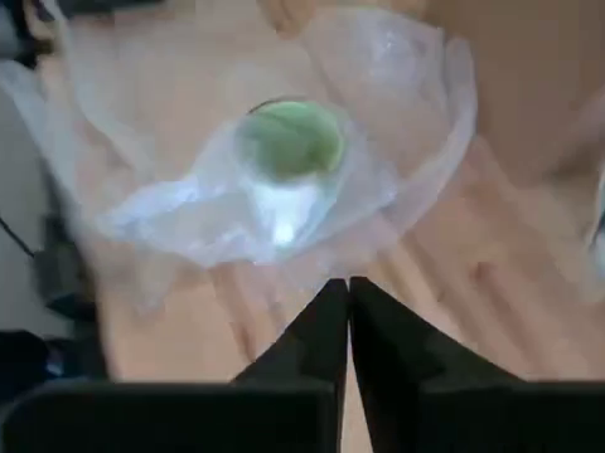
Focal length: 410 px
Question: How far is the mug @ (288, 139) from where the picture was taken?
Answer: about 31.9 cm

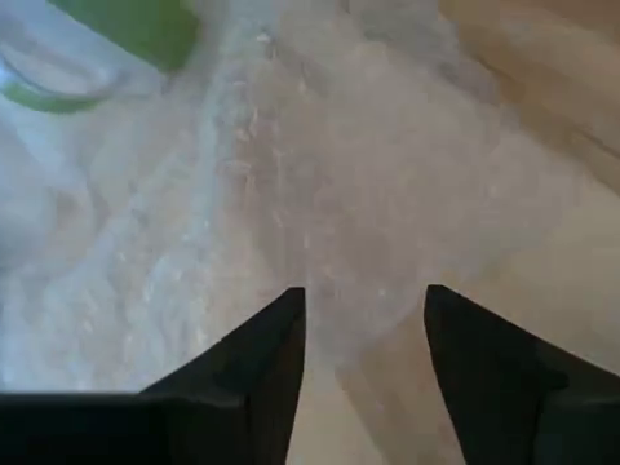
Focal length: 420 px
Question: How far is the spot at (392, 52) from where the picture was taken?
Answer: about 15.8 cm

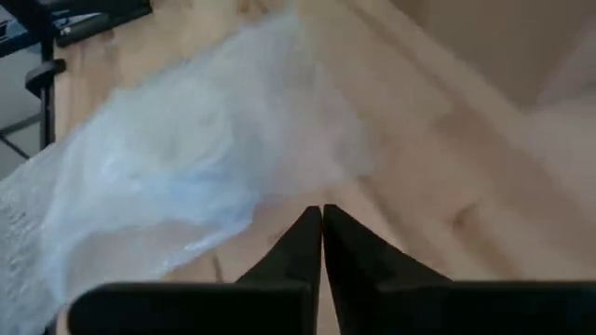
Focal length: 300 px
Question: How far is the spot at (467, 276) from where the picture was taken?
Answer: about 21.8 cm

